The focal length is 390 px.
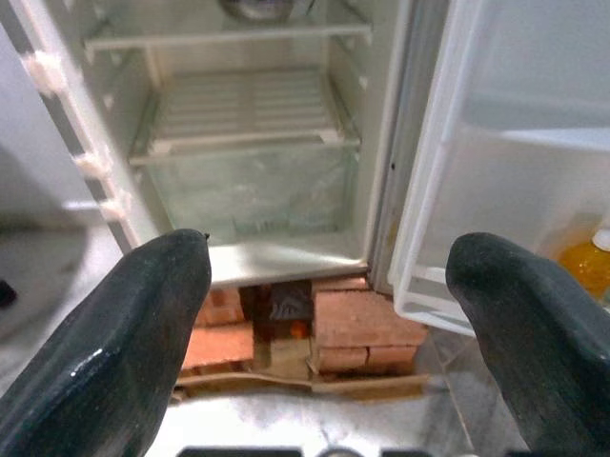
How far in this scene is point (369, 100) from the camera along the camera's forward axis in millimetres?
568

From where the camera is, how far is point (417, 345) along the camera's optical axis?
74.4 cm

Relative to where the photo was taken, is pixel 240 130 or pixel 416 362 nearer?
pixel 240 130

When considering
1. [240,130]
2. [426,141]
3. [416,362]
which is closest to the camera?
[426,141]

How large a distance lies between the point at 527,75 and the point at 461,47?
8.8 centimetres

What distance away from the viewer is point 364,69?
0.568 m

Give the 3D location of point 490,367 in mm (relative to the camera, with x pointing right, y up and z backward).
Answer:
(40, -31, -85)

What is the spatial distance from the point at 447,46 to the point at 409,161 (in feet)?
0.517

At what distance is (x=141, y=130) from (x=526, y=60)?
0.556 m

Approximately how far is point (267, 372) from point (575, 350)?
32.30 inches

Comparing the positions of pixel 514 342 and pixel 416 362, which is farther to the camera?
pixel 416 362

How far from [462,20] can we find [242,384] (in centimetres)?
75.6

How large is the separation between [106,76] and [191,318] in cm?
56.2

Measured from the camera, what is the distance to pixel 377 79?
523mm

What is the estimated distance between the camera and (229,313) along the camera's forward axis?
82.2 cm

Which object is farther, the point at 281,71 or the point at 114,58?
the point at 281,71

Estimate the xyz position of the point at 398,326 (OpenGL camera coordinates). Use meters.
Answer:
(0.169, -0.181, -0.715)

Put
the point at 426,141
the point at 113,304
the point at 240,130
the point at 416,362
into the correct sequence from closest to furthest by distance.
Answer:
the point at 113,304 → the point at 426,141 → the point at 240,130 → the point at 416,362

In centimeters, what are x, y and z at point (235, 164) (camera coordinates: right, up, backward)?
(-11.9, 10.7, -65.2)

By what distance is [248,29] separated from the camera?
0.519 meters

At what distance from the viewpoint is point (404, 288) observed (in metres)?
0.571

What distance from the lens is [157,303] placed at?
6.9 centimetres

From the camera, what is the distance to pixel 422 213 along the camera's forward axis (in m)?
0.472
